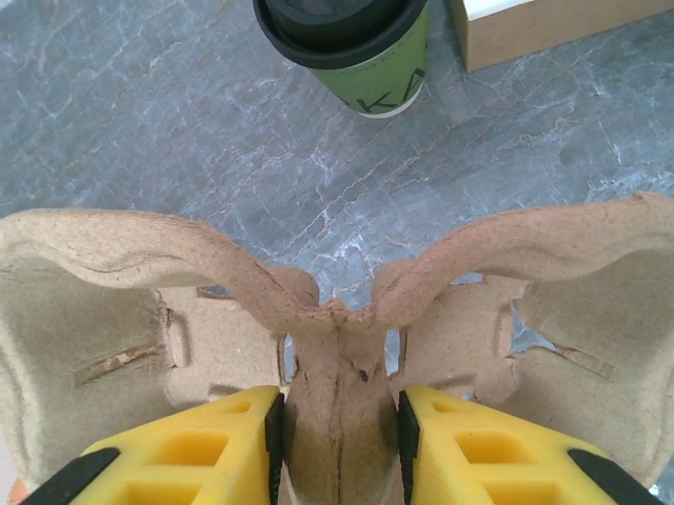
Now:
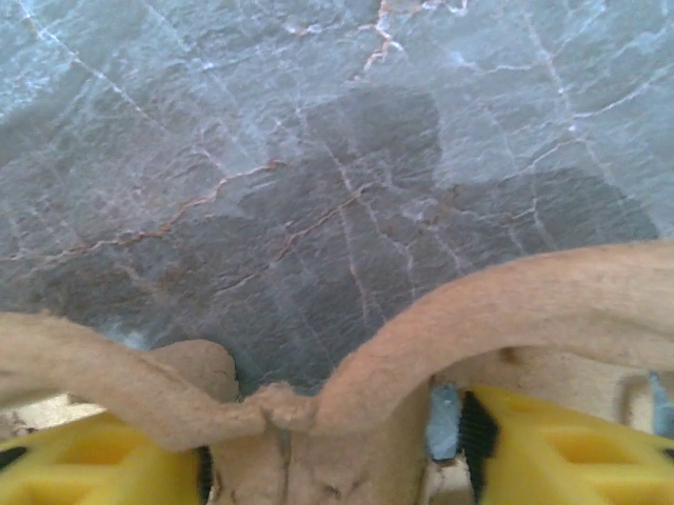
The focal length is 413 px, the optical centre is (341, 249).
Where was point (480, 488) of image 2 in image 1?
on the gripper
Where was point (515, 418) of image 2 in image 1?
on the gripper
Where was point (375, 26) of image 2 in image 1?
[332, 295]
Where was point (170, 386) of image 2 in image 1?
moved
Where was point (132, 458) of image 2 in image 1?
on the gripper
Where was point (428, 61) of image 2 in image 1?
[346, 303]
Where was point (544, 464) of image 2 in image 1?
on the gripper
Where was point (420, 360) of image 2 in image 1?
moved
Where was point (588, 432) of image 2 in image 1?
moved
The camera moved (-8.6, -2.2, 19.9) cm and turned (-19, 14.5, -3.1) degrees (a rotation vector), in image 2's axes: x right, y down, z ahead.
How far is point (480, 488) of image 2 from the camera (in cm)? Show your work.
Match in image 1: it moves with the camera, so can't triangulate
Depth by eye ≈ 8.3 cm
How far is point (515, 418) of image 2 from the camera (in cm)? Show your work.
Match in image 1: it moves with the camera, so can't triangulate
Depth by eye ≈ 7.3 cm
